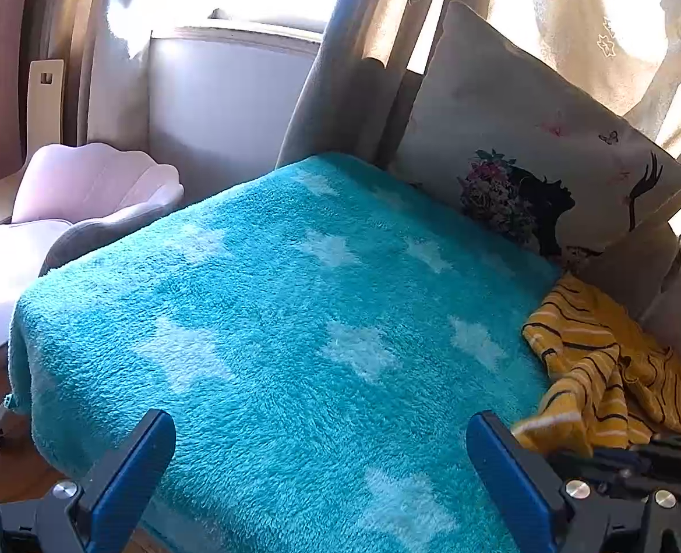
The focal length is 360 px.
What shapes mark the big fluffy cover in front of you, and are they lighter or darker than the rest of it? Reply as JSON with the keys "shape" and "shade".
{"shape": "star", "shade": "lighter"}
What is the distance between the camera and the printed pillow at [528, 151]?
371 millimeters.
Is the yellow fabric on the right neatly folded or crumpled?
The yellow fabric is lying crumpled in a heap.
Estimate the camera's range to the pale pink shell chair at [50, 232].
636 millimeters.
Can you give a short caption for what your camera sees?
Sunlit fleece-covered surface by a window
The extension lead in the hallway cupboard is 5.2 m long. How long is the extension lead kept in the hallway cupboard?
5.2 m
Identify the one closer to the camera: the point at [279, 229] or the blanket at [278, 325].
The blanket at [278, 325].
